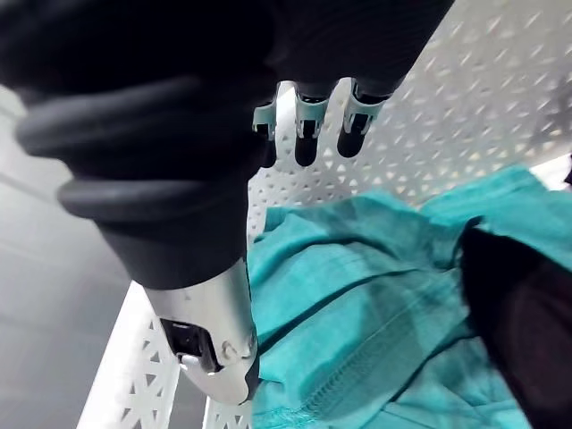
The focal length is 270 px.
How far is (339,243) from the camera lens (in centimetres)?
18.6

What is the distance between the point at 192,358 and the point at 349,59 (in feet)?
0.28

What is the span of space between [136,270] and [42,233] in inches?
9.02

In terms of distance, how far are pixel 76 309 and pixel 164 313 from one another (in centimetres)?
21.6

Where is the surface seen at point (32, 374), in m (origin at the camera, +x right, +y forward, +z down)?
(-0.179, 0.194, 0.109)

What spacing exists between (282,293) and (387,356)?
7.1 centimetres

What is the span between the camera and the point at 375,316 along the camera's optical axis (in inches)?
6.32

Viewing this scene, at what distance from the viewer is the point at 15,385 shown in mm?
186

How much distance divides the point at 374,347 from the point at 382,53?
14.7 centimetres

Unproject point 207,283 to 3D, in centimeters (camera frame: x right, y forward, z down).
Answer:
(-1.6, 6.1, 1.3)

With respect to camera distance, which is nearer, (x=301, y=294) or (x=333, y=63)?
(x=333, y=63)

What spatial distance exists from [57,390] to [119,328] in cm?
11.6

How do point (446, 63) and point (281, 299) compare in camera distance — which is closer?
point (446, 63)

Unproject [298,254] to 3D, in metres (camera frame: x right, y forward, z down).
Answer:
(0.014, 0.189, 0.021)

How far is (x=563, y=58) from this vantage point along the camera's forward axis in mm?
106

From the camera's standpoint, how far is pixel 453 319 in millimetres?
166

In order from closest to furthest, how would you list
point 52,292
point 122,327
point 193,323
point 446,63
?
1. point 193,323
2. point 446,63
3. point 122,327
4. point 52,292

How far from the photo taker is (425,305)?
168mm

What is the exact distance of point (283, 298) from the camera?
176 mm

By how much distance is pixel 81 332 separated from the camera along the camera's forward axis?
0.727ft

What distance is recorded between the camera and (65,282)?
0.22 metres

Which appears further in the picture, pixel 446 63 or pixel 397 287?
pixel 397 287

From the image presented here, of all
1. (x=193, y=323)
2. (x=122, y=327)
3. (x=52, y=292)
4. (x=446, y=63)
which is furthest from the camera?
(x=52, y=292)
